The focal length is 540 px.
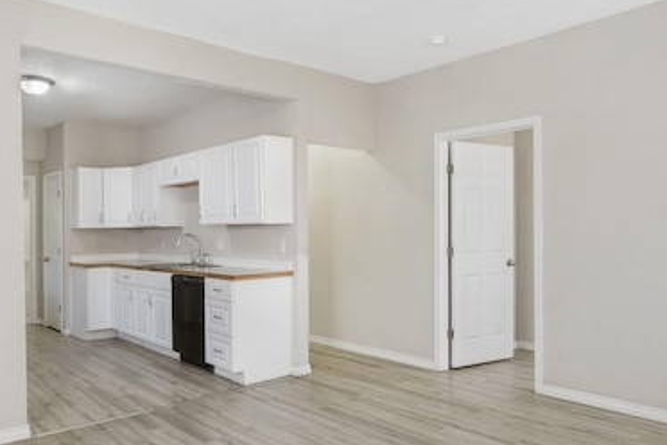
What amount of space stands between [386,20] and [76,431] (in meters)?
3.48

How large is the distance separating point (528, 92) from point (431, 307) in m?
1.99

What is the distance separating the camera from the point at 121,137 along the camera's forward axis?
7.06 m

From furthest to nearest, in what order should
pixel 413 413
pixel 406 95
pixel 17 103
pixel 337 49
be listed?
pixel 406 95 → pixel 337 49 → pixel 413 413 → pixel 17 103

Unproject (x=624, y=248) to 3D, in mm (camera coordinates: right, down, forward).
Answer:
(1987, 189, 4024)

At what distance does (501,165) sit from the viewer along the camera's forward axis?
18.3ft

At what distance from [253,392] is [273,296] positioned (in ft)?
2.77

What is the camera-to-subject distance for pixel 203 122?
19.6 ft

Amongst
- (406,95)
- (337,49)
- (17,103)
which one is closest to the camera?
(17,103)

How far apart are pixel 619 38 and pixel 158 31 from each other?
10.6ft

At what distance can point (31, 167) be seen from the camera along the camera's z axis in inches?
283

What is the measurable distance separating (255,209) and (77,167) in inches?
120

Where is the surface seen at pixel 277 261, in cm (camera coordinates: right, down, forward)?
(-55, 37, 507)

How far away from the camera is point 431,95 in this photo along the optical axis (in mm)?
5157

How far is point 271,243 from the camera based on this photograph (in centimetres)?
514

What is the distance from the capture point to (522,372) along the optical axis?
507cm

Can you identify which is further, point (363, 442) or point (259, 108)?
point (259, 108)

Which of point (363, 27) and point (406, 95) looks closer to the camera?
point (363, 27)

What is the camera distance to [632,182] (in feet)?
13.1

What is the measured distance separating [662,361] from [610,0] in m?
2.39

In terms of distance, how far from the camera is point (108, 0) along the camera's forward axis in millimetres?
3356

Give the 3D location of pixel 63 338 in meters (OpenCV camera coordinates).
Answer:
(-3.33, 1.42, 6.28)

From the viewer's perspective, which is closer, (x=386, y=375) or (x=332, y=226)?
(x=386, y=375)
